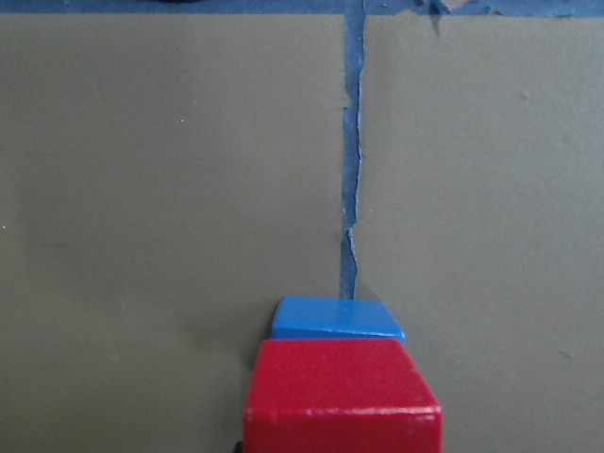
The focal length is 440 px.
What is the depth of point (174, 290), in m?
0.214
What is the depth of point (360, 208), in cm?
21.0
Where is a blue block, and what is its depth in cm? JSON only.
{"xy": [293, 321], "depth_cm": 17.3}
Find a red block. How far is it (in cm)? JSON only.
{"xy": [353, 412], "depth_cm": 12.0}
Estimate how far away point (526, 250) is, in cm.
21.1
